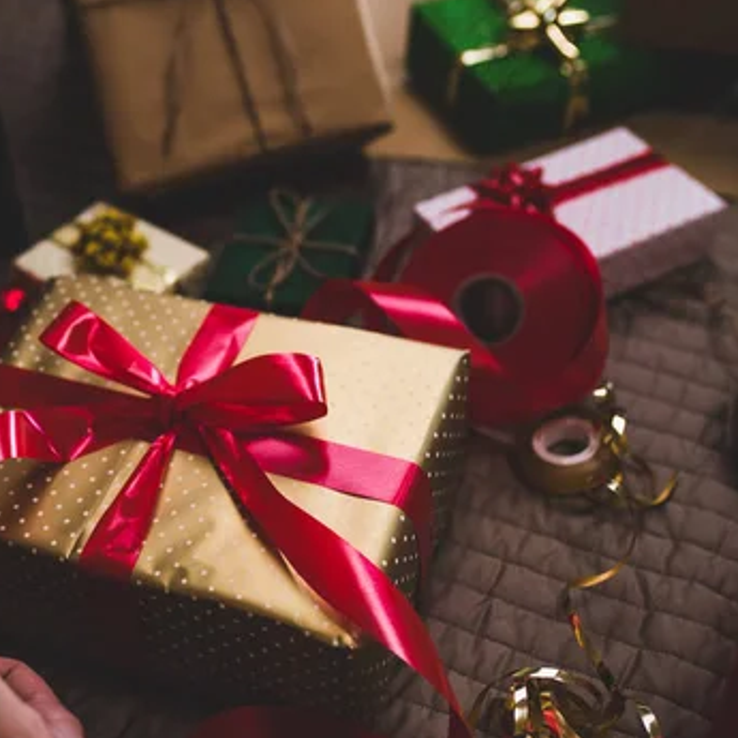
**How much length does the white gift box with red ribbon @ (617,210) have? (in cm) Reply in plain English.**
18.2 centimetres, roughly.

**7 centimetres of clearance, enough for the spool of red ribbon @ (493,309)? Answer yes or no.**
No

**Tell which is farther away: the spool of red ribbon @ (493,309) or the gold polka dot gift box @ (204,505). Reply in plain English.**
The spool of red ribbon, it's more distant.

